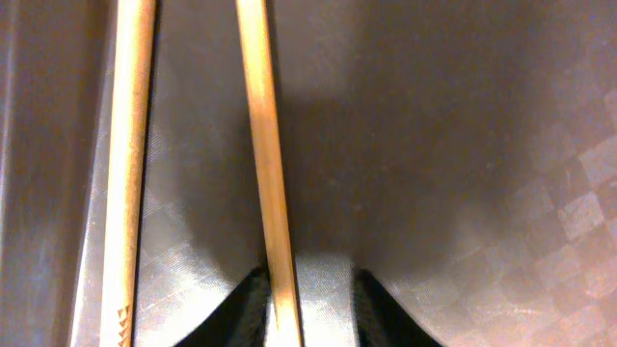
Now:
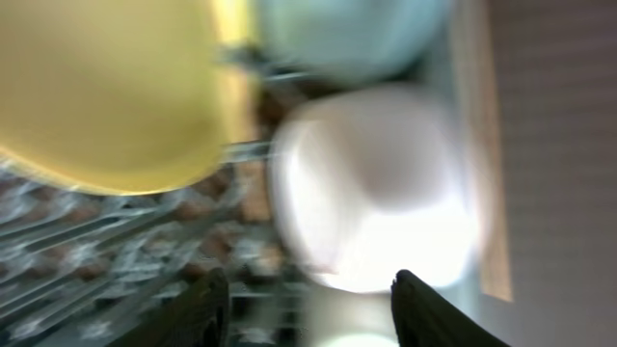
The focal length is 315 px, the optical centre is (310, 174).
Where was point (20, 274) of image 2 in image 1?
out of view
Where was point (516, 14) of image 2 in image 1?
out of view
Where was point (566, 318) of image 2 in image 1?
out of view
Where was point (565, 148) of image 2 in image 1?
[399, 254]
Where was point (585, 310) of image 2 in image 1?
out of view
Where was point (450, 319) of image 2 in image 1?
on the gripper
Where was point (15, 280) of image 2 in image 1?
out of view
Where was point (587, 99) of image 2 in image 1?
[484, 159]
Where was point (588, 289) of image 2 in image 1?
out of view
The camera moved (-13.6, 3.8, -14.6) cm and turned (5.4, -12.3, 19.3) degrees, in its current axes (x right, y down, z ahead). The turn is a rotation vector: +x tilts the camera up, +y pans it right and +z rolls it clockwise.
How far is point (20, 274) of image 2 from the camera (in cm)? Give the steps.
Match in image 1: out of view, so can't triangulate
Depth by eye ≈ 28.6 cm
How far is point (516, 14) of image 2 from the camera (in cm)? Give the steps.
Match in image 1: out of view, so can't triangulate
Depth by eye ≈ 22.5 cm
